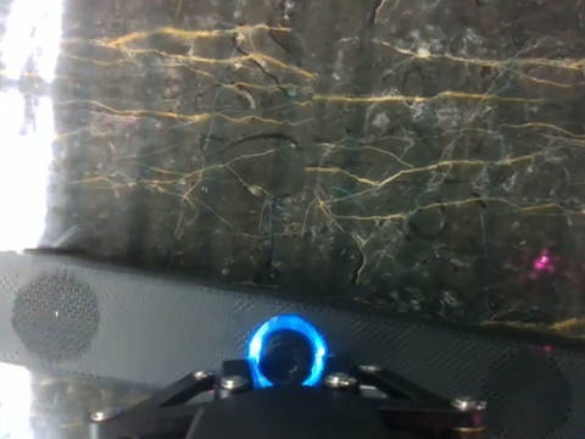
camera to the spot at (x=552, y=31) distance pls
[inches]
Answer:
12 inches
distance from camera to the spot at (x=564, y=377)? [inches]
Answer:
10 inches
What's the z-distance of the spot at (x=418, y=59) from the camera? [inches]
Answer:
12 inches
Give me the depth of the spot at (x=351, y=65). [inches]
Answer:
12 inches
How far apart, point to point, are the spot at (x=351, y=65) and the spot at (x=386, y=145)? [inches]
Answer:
2 inches
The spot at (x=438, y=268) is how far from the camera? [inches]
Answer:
12 inches
